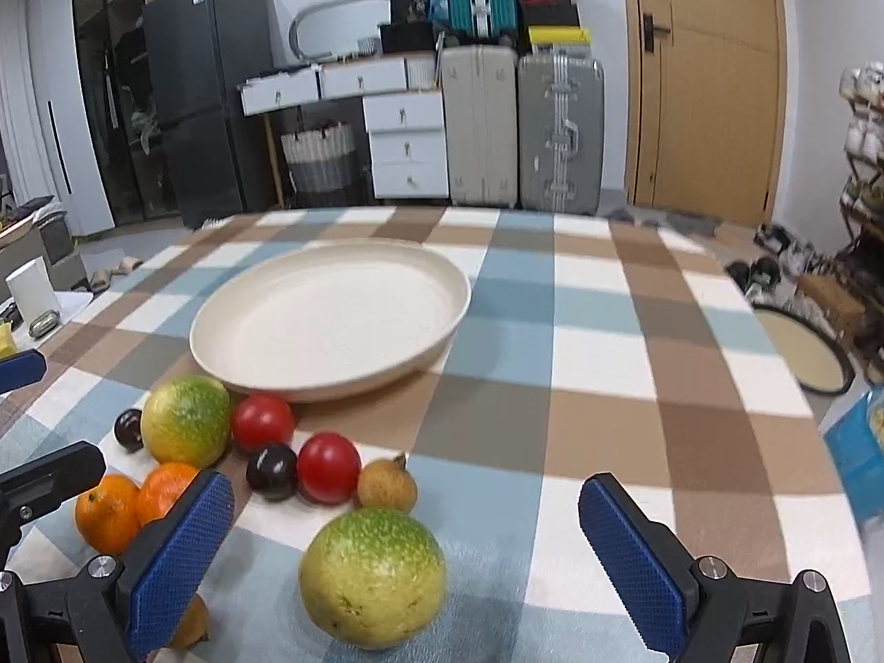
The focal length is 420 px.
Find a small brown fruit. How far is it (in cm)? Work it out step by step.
Position in the image: (386, 485)
Edge pixels: (358, 476), (416, 485)
Size in the image = sqrt((416 - 358)^2 + (485 - 476)^2) = 59 px
True size ≈ 2.4 cm
Depth = focal length * true size / size in the image = 420 * 2.4 / 59 = 17.1 cm
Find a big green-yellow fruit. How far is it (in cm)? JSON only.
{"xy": [372, 577], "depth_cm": 10.9}
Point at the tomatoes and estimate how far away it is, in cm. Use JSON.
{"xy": [328, 467], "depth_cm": 16.9}
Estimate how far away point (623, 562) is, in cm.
7.9
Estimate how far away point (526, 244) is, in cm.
39.8
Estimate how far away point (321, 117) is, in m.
2.052
